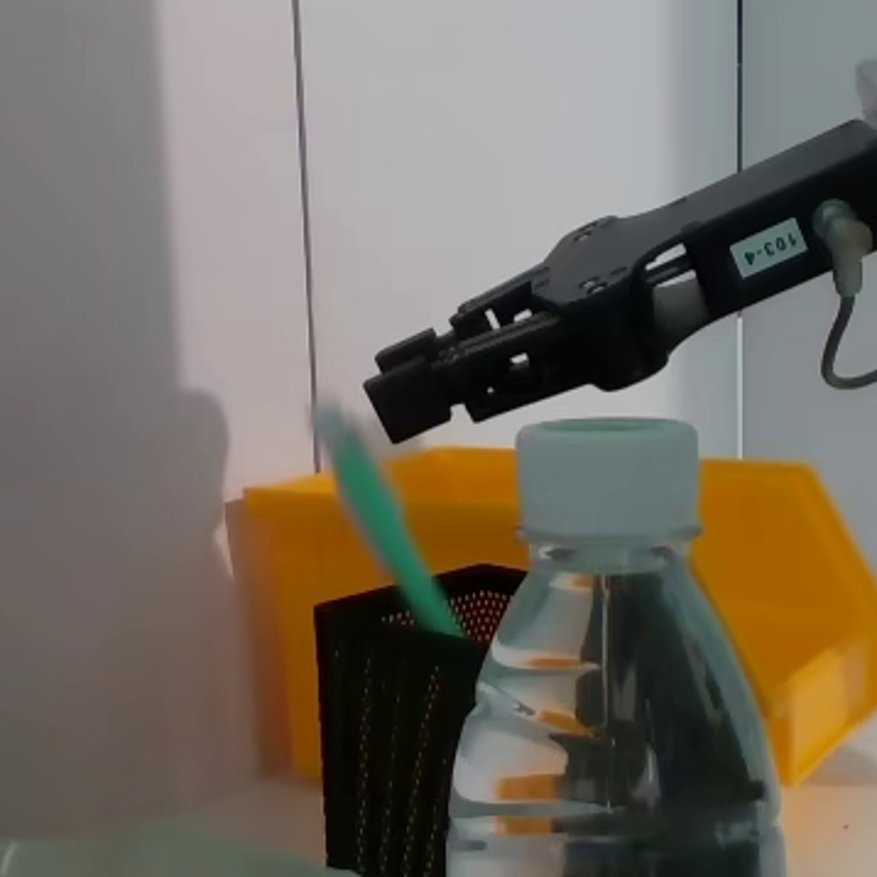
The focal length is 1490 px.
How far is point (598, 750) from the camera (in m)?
0.24
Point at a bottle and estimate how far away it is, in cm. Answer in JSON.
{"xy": [616, 836], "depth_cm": 23.8}
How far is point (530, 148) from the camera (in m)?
0.76
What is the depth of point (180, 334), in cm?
56.6
